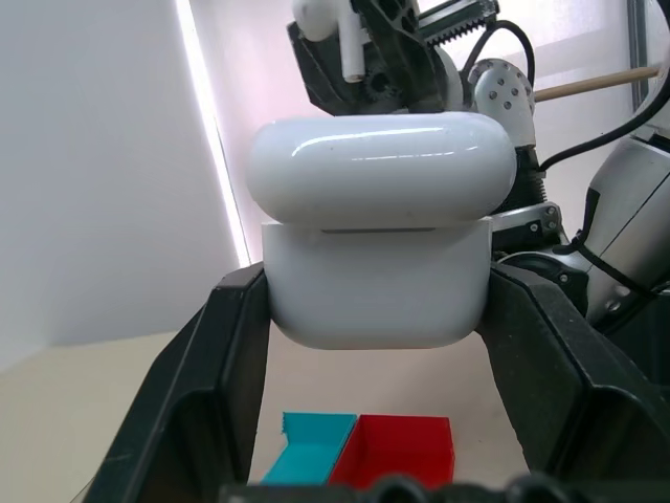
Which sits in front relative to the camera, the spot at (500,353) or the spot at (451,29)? The spot at (500,353)
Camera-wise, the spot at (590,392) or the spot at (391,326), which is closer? The spot at (590,392)
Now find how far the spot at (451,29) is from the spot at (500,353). 18 cm
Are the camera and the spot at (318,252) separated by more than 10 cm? No
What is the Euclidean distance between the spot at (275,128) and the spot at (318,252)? 3 cm
